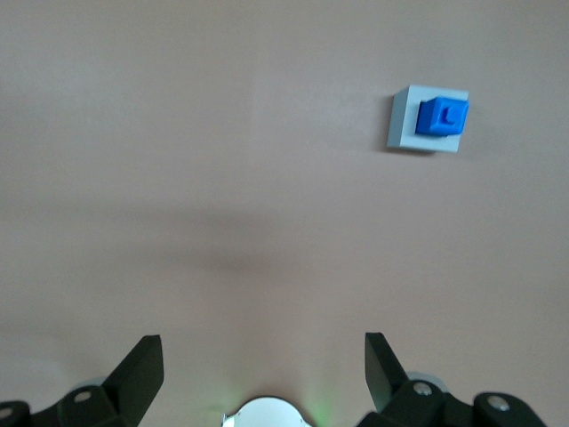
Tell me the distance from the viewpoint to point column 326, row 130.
about 60.5 cm
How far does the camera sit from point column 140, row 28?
about 57.9 cm
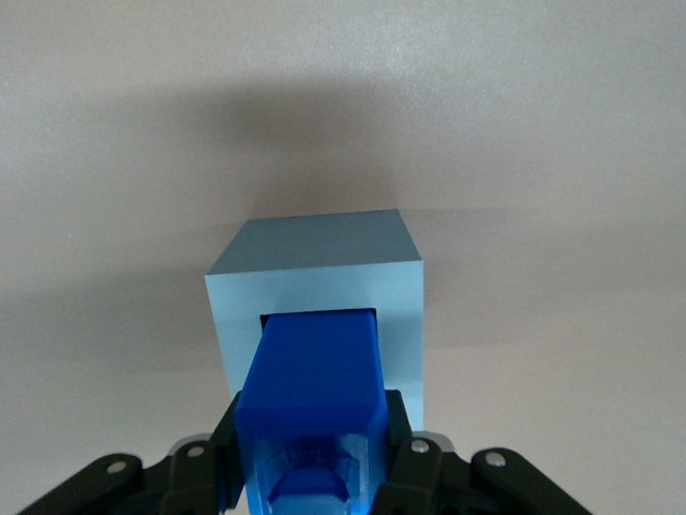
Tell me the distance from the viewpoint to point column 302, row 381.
about 13.5 cm
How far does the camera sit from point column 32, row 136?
about 22.5 cm
